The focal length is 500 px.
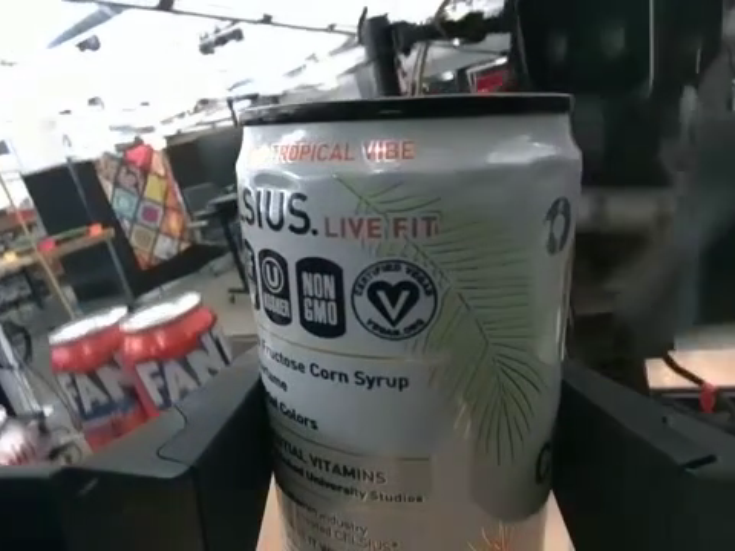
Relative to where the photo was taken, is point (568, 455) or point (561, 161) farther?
point (568, 455)

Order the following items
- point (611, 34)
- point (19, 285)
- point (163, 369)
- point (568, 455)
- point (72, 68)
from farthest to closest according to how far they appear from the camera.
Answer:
point (72, 68) → point (19, 285) → point (163, 369) → point (611, 34) → point (568, 455)

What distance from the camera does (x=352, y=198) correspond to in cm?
6.3

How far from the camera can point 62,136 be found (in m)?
4.127

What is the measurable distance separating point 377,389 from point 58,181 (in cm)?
479.3

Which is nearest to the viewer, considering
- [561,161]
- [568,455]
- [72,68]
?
[561,161]

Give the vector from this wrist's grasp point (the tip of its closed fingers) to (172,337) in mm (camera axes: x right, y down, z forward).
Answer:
(-128, 18, 190)

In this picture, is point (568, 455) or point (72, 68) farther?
point (72, 68)

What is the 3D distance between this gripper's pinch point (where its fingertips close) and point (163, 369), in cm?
23.4

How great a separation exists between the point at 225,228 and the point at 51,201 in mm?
1424

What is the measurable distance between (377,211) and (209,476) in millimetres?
42

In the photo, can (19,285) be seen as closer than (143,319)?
No

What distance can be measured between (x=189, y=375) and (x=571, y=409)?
0.263 meters

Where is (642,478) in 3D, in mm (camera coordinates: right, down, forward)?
(38, 28, 69)

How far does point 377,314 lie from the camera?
0.220 ft

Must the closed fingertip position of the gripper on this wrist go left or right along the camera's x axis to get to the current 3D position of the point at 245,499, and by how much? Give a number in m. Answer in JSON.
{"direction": "left", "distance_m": 0.029}

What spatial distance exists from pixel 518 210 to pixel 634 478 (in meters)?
0.043

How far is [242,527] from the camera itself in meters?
0.080

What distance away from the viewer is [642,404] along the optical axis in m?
0.076

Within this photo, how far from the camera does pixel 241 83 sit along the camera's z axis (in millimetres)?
4660

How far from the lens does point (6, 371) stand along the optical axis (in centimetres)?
281.3

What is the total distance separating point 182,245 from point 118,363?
14.690 ft

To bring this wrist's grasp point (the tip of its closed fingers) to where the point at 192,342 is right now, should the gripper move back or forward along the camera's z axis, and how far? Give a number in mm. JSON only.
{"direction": "forward", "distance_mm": 193}

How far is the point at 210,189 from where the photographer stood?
4347 millimetres

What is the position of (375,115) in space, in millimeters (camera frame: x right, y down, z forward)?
(1, -20, 63)

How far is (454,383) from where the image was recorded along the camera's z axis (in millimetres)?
70

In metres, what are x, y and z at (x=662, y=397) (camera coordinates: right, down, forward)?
(0.289, 0.120, 0.487)
